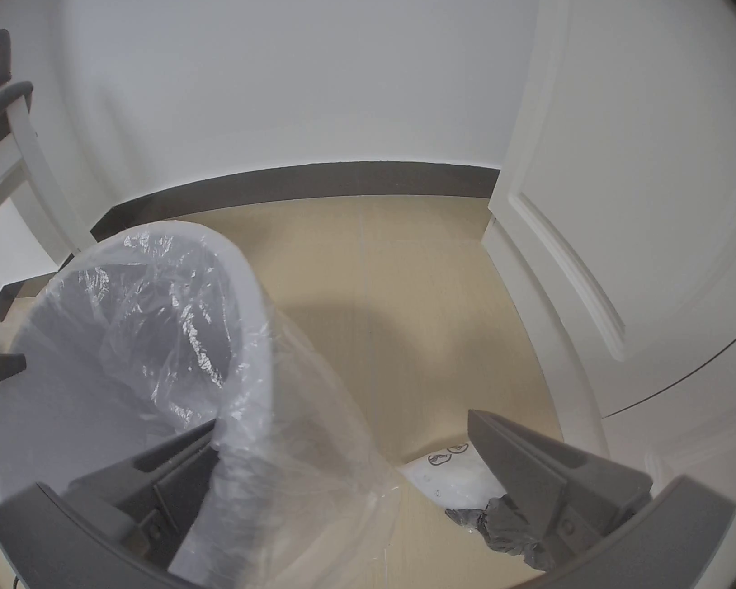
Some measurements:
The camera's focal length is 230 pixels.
| farther-by the spot at (x=393, y=265) vs the spot at (x=562, y=282) | 7 inches |
| farther-by the spot at (x=455, y=369) vs the spot at (x=511, y=431) | 10 inches |
| farther-by the spot at (x=308, y=144) vs the spot at (x=492, y=297) | 4 inches |
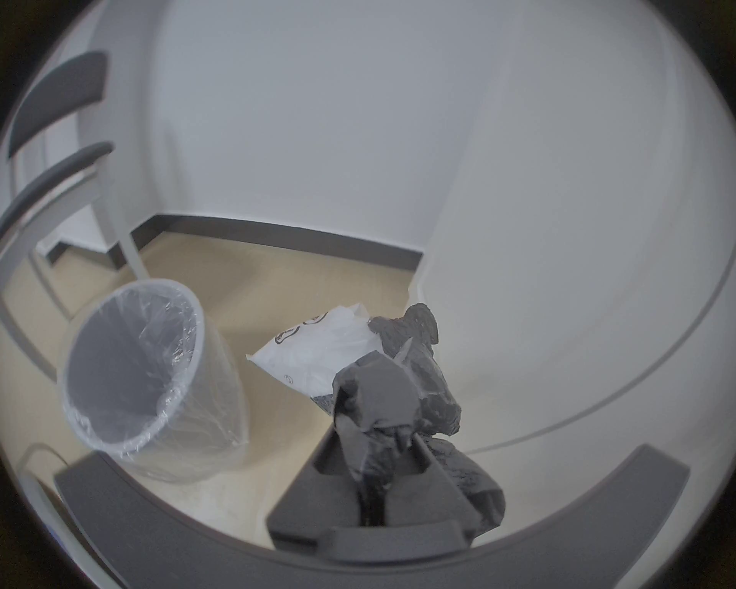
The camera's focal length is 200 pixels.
| farther-by the spot at (x=370, y=184) vs the spot at (x=459, y=349) | 11 inches |
| farther-by the spot at (x=251, y=390) vs the spot at (x=478, y=144) | 4 inches |
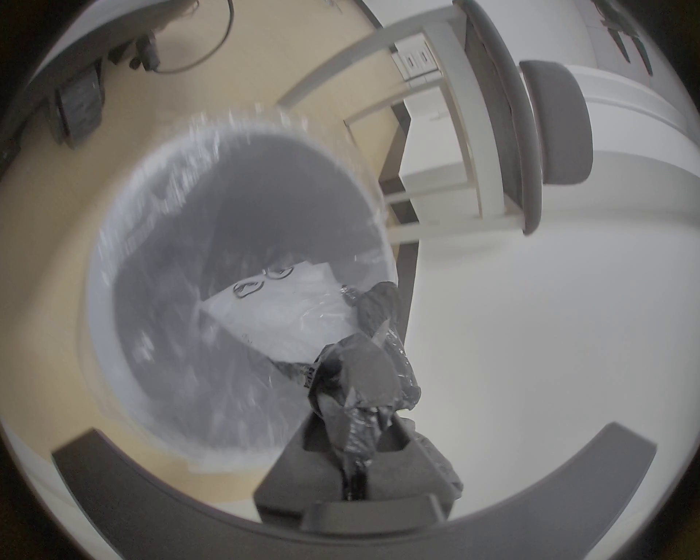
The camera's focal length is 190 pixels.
| farther-by the spot at (x=496, y=266) vs the spot at (x=458, y=389) | 4 inches |
| farther-by the spot at (x=413, y=219) vs the spot at (x=506, y=236) | 10 inches |
